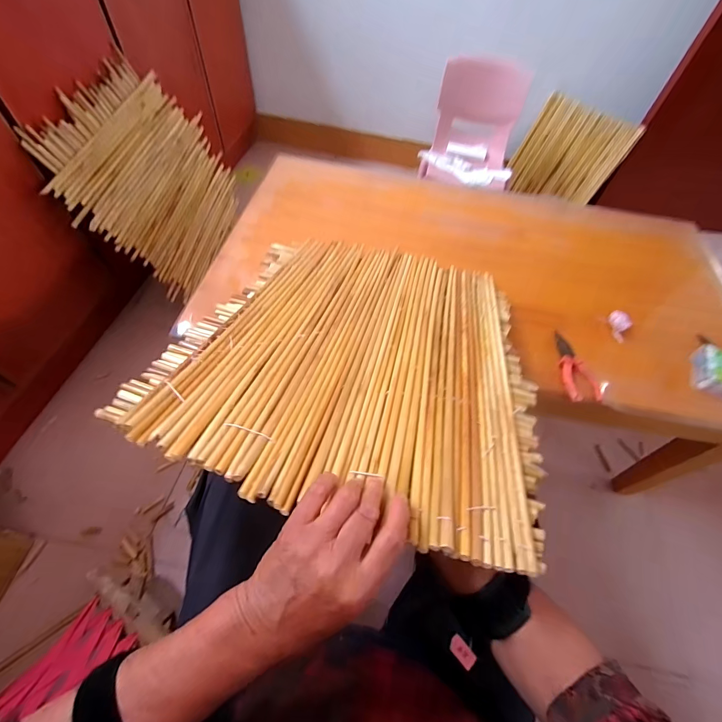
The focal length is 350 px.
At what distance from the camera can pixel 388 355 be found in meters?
0.45

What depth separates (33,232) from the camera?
2.593 ft

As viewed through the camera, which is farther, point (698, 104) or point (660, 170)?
point (660, 170)

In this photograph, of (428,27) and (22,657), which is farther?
(428,27)

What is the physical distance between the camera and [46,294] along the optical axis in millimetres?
877

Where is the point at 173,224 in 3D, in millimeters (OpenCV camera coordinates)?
(-534, -390, 1032)

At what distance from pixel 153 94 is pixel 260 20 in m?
0.75

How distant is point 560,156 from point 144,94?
1.40 m

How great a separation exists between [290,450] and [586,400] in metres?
0.47

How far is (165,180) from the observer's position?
1.00m

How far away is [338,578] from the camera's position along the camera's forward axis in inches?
8.78

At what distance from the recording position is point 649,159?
4.013 feet

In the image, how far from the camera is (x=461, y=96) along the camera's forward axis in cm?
116.7

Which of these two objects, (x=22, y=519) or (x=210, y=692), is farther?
(x=22, y=519)

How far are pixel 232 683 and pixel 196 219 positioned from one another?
1.17 m

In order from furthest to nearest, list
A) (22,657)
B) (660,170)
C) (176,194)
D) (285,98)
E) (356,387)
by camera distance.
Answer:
(285,98), (660,170), (176,194), (22,657), (356,387)

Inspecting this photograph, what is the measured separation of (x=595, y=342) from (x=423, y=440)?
18.04 inches

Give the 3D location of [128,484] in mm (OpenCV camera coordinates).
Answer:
(-535, 284, 837)

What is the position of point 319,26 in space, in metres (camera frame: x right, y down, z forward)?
(-0.158, -1.307, 1.386)

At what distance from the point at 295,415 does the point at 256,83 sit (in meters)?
1.73

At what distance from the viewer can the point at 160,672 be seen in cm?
21.8

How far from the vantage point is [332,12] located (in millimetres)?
1360

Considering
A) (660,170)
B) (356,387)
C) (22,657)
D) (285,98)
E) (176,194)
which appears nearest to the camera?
(356,387)
